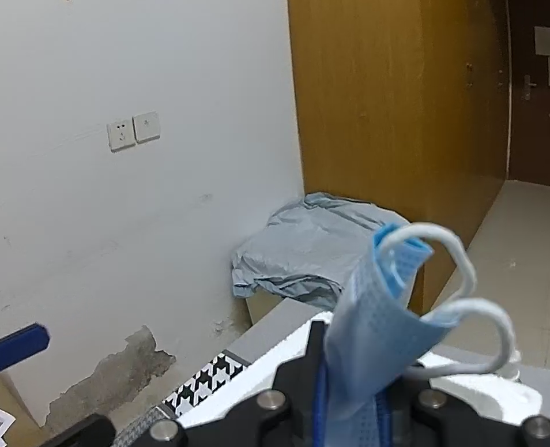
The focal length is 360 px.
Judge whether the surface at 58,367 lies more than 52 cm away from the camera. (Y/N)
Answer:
Y.
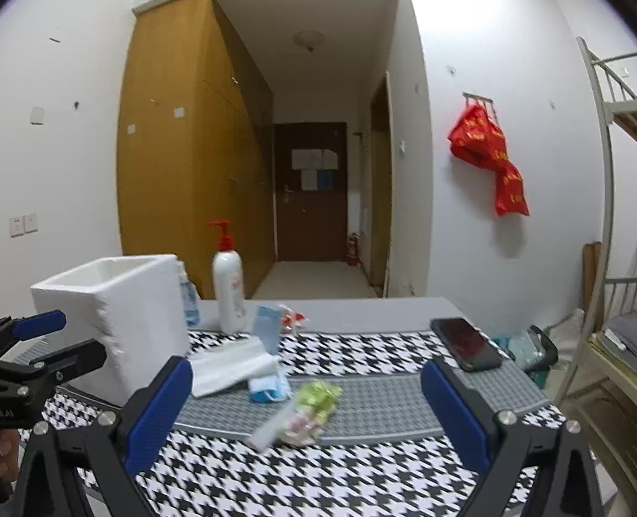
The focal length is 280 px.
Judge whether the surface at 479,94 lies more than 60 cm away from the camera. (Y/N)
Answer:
Y.
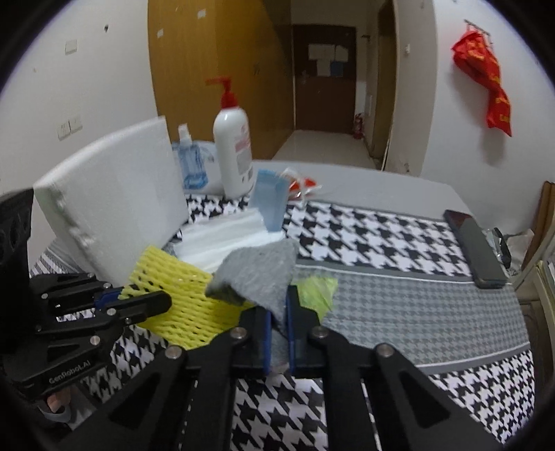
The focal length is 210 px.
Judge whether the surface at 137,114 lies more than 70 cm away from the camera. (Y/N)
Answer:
Y.
